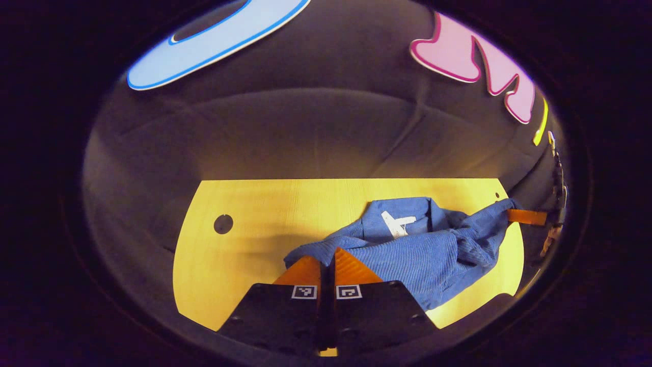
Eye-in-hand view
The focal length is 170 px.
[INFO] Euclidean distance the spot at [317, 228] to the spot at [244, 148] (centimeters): 22.3
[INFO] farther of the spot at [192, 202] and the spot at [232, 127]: spot at [192, 202]
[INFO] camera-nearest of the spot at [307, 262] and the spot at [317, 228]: spot at [307, 262]
